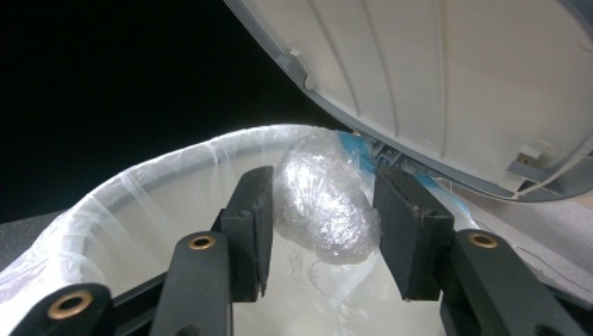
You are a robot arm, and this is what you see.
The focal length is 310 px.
[request] The white liner bag located at (140,202) is how far from the camera in millimetres?
[reply] 186 millimeters from the camera.
[request] Going by depth from the camera, is the spot at (132,303) the nearer one relative to the spot at (383,191)? (yes/no)
[reply] yes
[request] nearer the camera? the spot at (553,216) or the spot at (207,188)
[reply] It looks like the spot at (207,188) is nearer.
[request] Tell me how far into the scene the spot at (579,174) sits, measured from the camera. (Unit: millimetres)
[reply] Depth: 109 millimeters.
[request] What's the range from the camera to the spot at (474,189) in millimetres?
[reply] It's roughly 181 millimeters from the lens.
[request] The spot at (402,109) closer than 90 millimeters to the lens? (yes/no)
[reply] no
